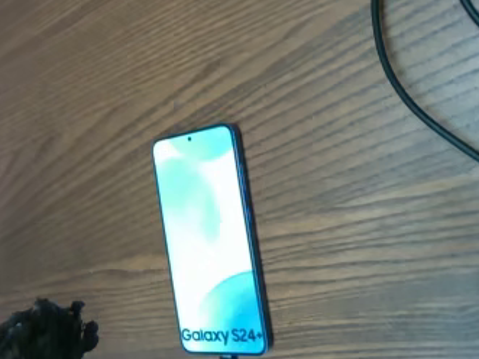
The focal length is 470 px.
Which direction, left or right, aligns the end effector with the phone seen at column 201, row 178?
Left, no doubt.
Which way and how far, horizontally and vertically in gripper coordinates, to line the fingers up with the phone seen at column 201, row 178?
The gripper should go 0.077 m left and 0.080 m down.
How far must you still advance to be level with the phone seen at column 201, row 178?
Roughly 0.222 m.
